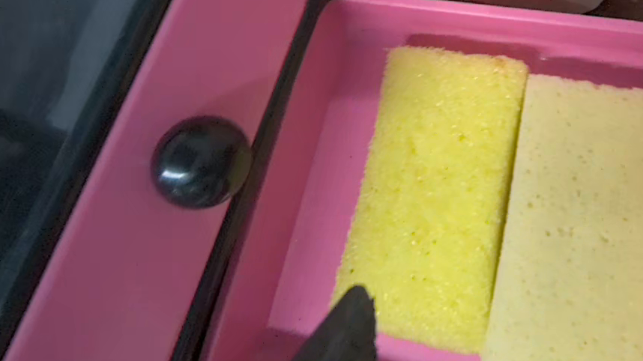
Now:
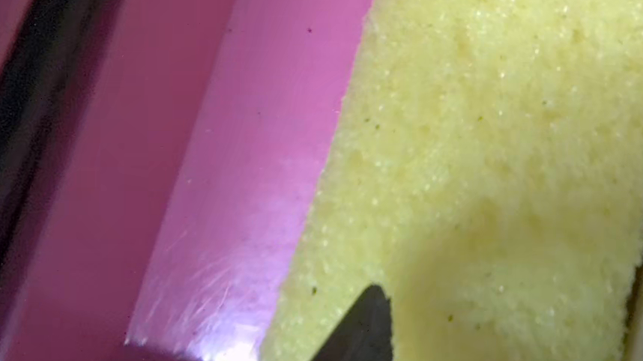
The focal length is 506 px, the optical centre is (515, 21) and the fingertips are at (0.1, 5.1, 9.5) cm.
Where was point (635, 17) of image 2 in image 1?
[483, 124]
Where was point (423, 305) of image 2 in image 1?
[399, 272]
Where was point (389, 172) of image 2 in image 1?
[382, 211]
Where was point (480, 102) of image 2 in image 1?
[420, 173]
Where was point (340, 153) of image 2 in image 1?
[361, 205]
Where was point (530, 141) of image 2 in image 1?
[442, 188]
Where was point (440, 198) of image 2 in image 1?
[405, 220]
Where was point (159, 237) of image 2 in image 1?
[282, 272]
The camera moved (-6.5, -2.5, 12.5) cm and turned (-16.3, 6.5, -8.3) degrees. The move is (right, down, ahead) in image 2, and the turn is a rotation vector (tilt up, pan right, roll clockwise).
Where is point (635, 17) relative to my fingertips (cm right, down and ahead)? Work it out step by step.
In image 1: (483, 124)
Lens distortion: small
Corrected for the turn = (483, 124) rotated by (16.3, -6.5, 8.3) degrees = (421, -31)
Shift in x = 421 - 635 = -214 px
Pixels from centre = 421 - 515 = -94 px
Depth = (focal length × move right - pixels from centre × move ahead) / shift = (506 × (-6.5) - (-94) × 12.5) / (-214) = (-3289 - (-1175)) / (-214) = -2114 / (-214) = 9.9 cm
Right of the camera = (x - centre x) × depth / focal length = (635 - 515) × 9.9 / 506 = 2.3 cm
Down from the camera = (y - centre y) × depth / focal length = (17 - 21) × 9.9 / 506 = -0.1 cm
From the fingertips = (right, down, depth) - fingertips = (2.3, -0.1, 9.9) - (0.1, 5.1, 9.5) = (2.2, -5.2, 0.4) cm
Would closing now pinch that exact spot? no
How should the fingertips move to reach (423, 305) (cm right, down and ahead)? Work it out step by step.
In image 1: (399, 272)
Lens distortion: small
Corrected for the turn = (399, 272) rotated by (16.3, -6.5, 8.3) degrees = (326, 95)
Shift in y = 95 - 305 = -210 px
Pixels from centre = 95 - 21 = 74 px
Depth = (focal length × move down - pixels from centre × move ahead) / shift = (506 × (-2.5) - 74 × 12.5) / (-210) = (-1265 - 925) / (-210) = -2190 / (-210) = 10.4 cm
Right of the camera ≈ -1.9 cm
Down from the camera ≈ 5.5 cm
From the fingertips = (right, down, depth) - fingertips = (-1.9, 5.5, 10.4) - (0.1, 5.1, 9.5) = (-2.0, 0.4, 0.9) cm
Would closing now pinch that exact spot? maybe
